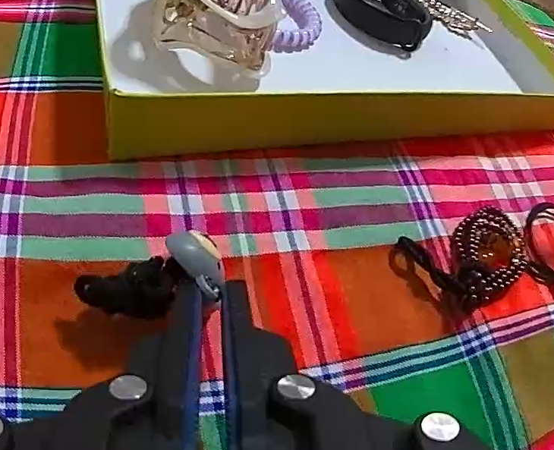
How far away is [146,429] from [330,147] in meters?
0.151

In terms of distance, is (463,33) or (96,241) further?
(463,33)

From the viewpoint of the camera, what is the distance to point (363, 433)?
7.1 cm

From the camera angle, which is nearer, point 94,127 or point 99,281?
point 99,281

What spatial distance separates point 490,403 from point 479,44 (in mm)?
249

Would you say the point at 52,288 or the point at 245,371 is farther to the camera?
the point at 52,288

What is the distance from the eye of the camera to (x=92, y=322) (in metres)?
0.132

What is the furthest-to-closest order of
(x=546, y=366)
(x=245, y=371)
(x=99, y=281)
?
(x=546, y=366)
(x=99, y=281)
(x=245, y=371)

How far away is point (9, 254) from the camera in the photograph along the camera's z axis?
132mm

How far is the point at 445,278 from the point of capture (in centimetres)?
17.0

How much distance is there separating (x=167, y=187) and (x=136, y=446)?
0.111 metres

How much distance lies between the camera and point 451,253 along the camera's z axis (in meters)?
0.185

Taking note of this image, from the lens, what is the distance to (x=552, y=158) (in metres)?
0.246

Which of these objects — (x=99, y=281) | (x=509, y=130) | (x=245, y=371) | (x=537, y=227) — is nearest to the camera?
(x=245, y=371)

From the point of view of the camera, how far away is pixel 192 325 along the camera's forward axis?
0.328 ft

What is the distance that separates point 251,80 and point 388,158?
0.237ft

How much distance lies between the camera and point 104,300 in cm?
12.7

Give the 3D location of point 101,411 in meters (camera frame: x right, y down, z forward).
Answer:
(-0.028, 0.032, 0.070)

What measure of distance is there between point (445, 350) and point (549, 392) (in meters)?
0.057

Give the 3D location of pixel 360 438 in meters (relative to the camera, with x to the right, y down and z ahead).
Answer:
(0.015, 0.035, 0.070)

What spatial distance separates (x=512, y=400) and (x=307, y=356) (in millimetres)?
86

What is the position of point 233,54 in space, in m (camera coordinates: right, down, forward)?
(-0.017, -0.071, 0.187)

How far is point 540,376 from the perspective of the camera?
0.540ft
